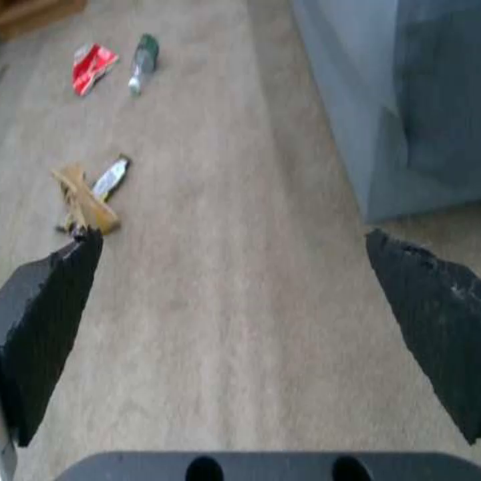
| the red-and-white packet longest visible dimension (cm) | 14 |
